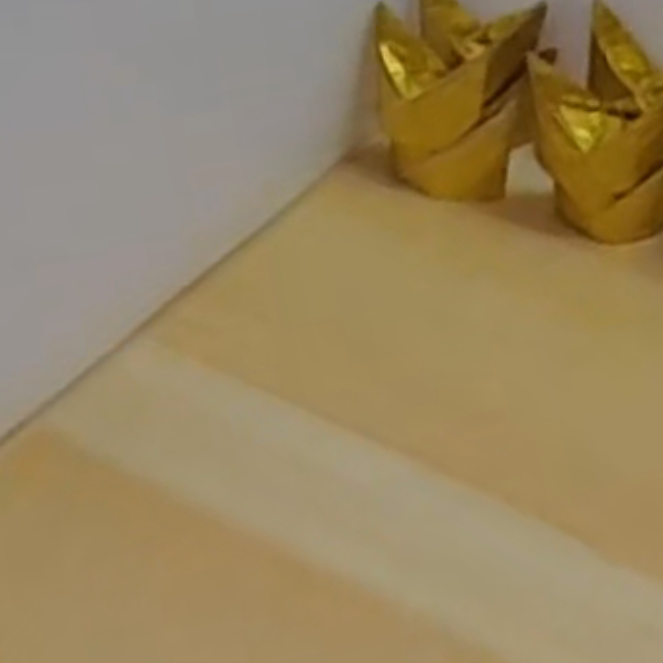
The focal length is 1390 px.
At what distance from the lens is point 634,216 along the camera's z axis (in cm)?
52.5

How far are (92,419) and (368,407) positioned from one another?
8.8 cm

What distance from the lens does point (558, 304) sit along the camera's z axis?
19.57 inches

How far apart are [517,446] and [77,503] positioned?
13.5 cm

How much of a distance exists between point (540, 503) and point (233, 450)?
0.316 feet

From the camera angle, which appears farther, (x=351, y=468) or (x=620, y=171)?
(x=620, y=171)

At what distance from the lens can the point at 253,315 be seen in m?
0.50

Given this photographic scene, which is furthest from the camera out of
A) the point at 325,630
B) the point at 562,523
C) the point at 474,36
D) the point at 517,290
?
the point at 474,36

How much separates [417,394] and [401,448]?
2.4cm

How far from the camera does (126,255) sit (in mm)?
553

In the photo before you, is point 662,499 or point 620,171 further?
point 620,171

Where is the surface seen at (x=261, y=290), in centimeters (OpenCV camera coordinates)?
(-2.5, -1.5, 51.1)

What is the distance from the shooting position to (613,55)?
54.1 cm

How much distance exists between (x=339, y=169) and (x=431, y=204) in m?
0.05

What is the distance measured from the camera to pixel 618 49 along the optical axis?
0.54 metres

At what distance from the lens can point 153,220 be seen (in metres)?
0.56

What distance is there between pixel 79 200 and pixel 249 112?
80 millimetres

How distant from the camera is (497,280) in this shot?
51.1 cm

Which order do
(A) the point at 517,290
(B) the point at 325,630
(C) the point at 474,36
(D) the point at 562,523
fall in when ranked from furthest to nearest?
(C) the point at 474,36
(A) the point at 517,290
(D) the point at 562,523
(B) the point at 325,630

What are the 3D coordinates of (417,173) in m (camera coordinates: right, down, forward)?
(0.035, -0.064, 0.560)

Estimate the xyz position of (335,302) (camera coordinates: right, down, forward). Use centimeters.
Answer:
(0.2, -1.1, 50.0)

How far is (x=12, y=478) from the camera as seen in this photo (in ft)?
1.43

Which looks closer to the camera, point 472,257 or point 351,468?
point 351,468
